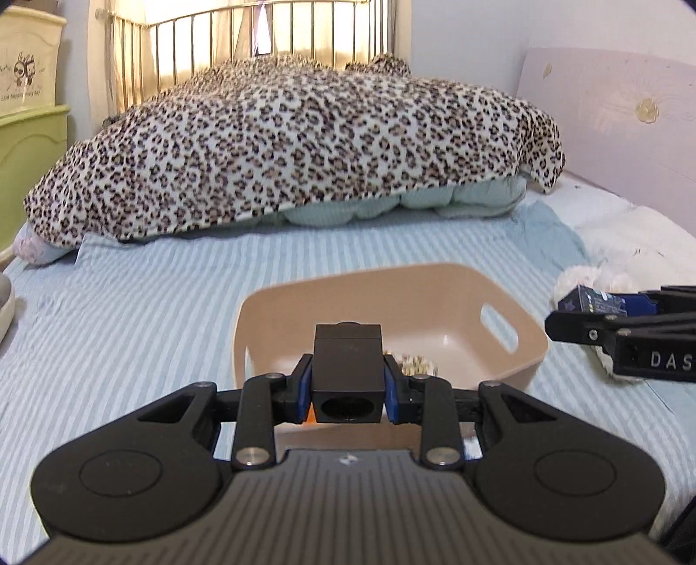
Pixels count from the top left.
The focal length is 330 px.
Tell me if the point at <70, 257> is nearer to the camera than 400 mm. Write 1 for yes and 0 for no.

0

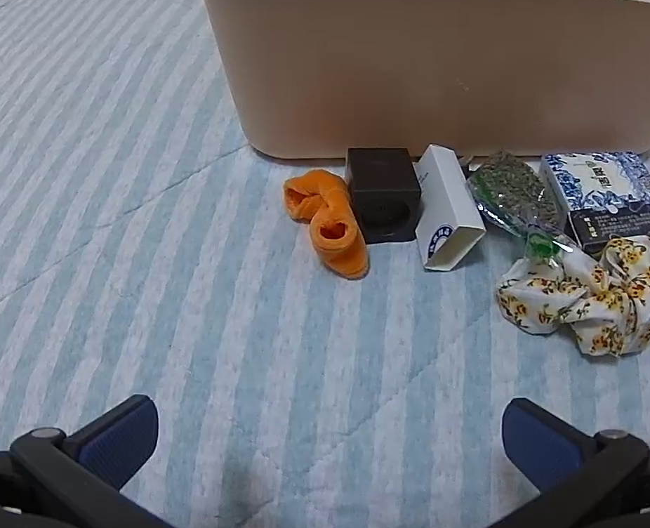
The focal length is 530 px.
Tell me if the point at <428, 388> is nearer to the camera than 120 mm. Write 1 for yes and 0 for no.

0

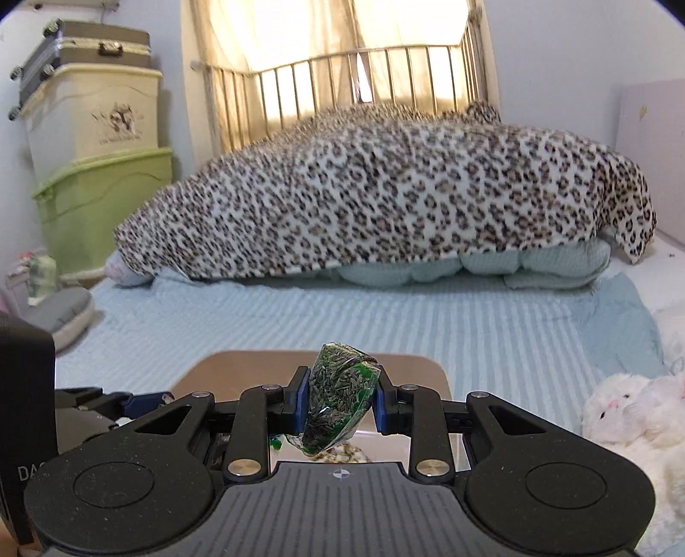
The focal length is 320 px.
Tell me if the point at <222, 135> is nearer to the camera than 3000 mm. Write 1 for yes and 0 for no.

1

